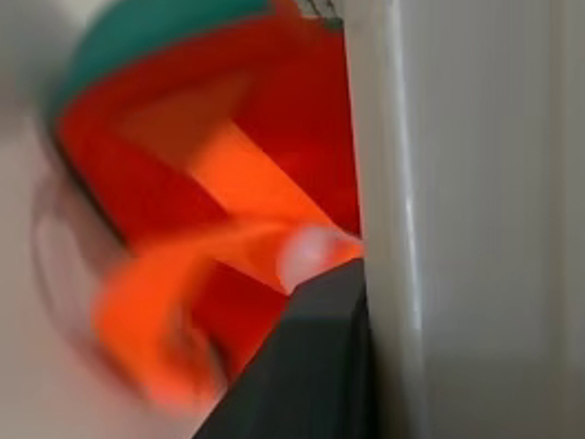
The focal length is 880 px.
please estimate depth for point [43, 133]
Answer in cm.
23.7
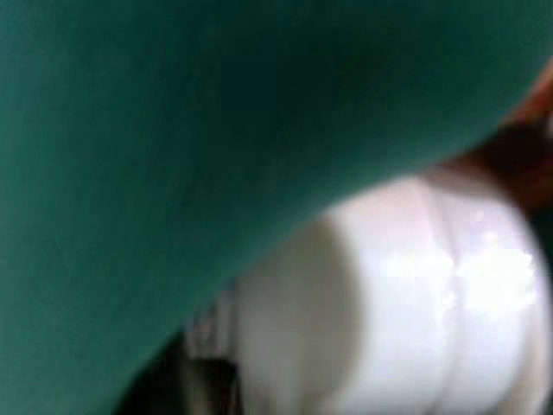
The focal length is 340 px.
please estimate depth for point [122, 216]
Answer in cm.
4.6
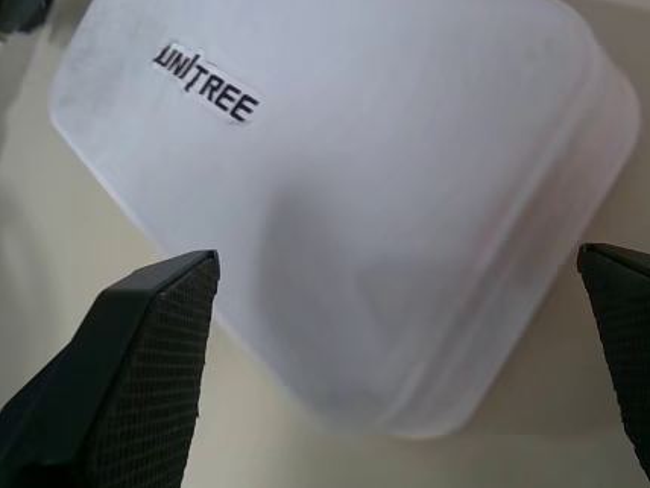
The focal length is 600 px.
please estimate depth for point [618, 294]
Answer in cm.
8.4
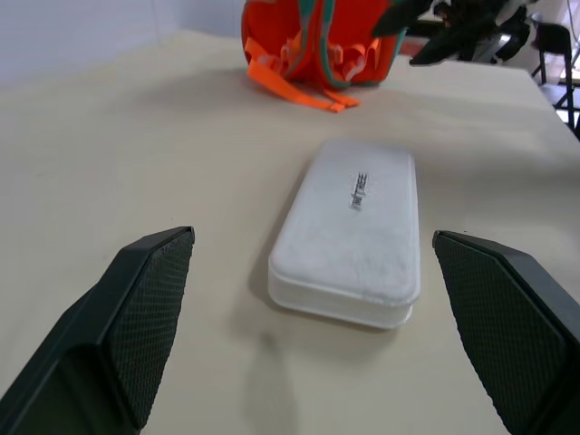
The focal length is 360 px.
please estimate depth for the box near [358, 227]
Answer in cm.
21.1
